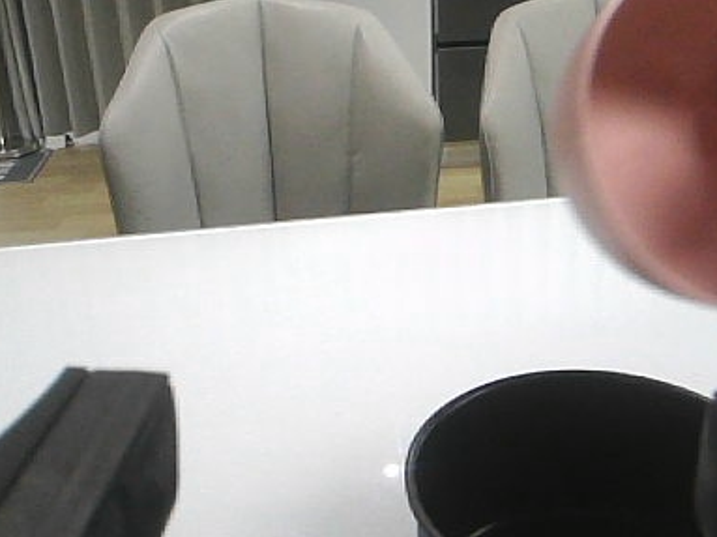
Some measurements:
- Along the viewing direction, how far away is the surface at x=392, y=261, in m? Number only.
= 0.856
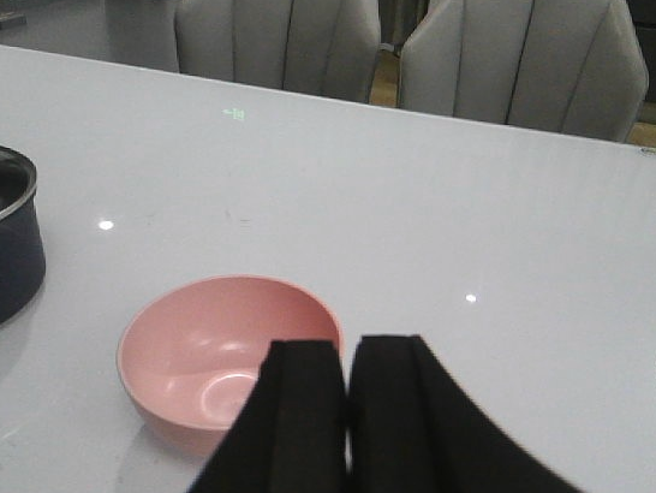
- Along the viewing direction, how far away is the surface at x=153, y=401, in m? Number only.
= 0.376
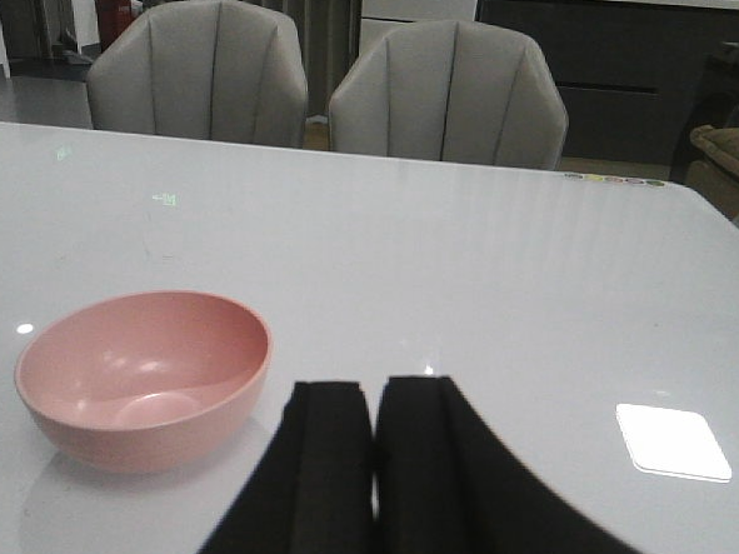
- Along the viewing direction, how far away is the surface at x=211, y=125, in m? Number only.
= 1.451
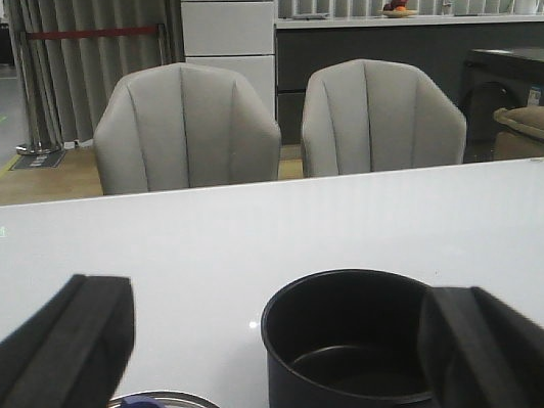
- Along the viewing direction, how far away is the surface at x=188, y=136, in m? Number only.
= 1.440
